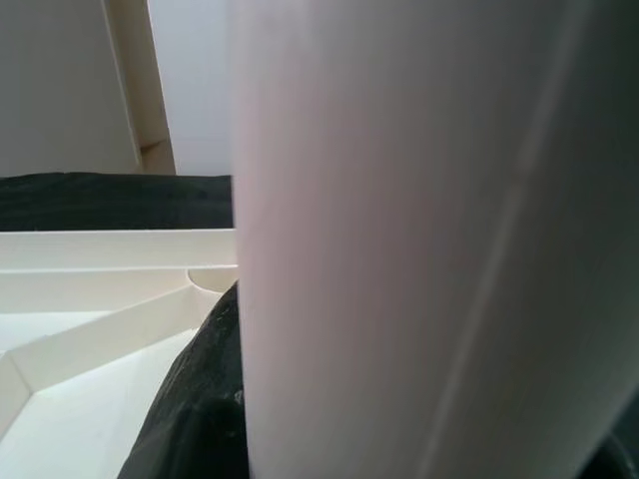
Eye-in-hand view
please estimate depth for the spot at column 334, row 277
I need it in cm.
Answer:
6.8
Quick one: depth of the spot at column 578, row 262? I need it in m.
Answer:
0.069
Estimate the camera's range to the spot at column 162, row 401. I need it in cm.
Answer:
7.0
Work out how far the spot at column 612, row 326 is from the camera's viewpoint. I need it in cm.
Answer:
7.2
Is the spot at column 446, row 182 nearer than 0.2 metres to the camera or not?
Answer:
yes
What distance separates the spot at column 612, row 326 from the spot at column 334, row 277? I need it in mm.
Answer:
51
